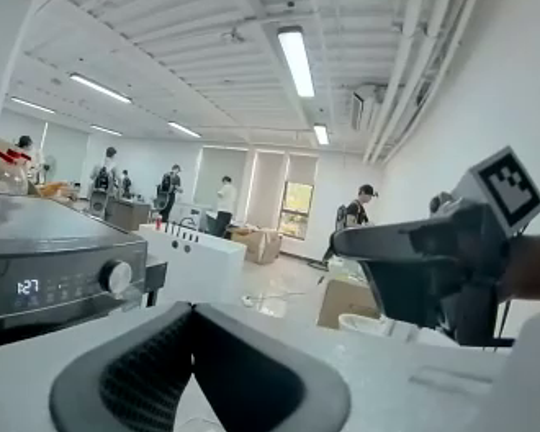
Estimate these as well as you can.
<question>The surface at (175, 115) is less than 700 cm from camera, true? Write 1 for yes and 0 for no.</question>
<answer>1</answer>
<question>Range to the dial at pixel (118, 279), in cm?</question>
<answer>Around 42.0 cm.</answer>
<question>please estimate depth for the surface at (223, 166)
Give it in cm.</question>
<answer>About 477.3 cm.</answer>
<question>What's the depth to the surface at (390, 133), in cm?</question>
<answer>Approximately 361.5 cm.</answer>
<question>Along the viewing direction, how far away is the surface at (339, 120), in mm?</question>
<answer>I'd estimate 4256 mm.</answer>
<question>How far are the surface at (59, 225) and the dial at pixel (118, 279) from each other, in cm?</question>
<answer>Close to 19.8 cm.</answer>
